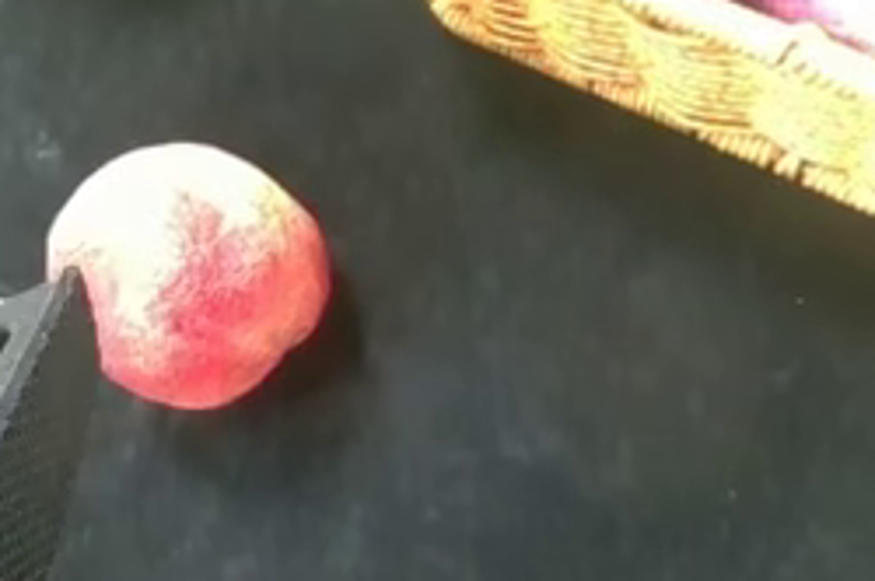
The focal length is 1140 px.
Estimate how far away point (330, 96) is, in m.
0.346
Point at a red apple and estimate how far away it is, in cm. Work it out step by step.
Location: (187, 239)
Edge pixels: (94, 172), (276, 366)
Span in the image = √((276 − 94)² + (366 − 172)²) = 266 px
True span ≈ 6.8 cm
Depth = focal length × true span / span in the image = 1140 × 6.8 / 266 = 29.1 cm
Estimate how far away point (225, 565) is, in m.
0.318
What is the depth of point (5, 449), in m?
0.104
